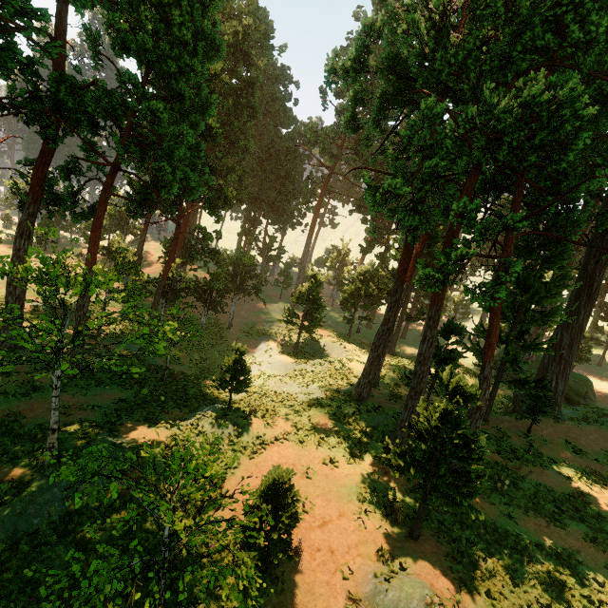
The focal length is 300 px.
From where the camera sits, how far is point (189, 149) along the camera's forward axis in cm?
1744

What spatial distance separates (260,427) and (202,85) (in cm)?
1832

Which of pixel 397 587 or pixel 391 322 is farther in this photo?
pixel 391 322

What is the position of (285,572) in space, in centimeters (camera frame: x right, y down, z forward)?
(-56, 808, 916)

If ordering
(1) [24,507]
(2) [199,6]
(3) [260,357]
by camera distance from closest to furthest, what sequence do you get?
(1) [24,507]
(2) [199,6]
(3) [260,357]

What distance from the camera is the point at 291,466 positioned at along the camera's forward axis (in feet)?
43.0

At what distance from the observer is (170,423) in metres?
14.9

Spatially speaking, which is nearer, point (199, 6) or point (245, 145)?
point (199, 6)

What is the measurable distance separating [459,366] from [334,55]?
1856cm

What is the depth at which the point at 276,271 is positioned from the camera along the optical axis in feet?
234

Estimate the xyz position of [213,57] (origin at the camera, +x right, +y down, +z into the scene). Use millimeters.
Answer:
(-4854, -13190, 16266)

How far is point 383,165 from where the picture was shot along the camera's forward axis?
141ft

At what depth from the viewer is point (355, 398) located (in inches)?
721

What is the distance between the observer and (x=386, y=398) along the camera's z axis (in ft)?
65.0

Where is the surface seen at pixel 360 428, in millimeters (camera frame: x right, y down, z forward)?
(3085, 6819, 16594)

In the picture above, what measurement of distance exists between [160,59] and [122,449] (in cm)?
1717

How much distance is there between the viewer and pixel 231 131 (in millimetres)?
31500

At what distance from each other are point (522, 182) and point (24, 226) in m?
25.5

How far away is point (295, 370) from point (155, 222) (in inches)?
652

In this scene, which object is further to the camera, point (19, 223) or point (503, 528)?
point (19, 223)

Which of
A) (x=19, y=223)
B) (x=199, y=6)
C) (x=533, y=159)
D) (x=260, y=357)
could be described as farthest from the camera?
(x=260, y=357)

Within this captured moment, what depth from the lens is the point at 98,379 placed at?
1734 cm

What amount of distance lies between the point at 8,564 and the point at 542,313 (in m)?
25.3
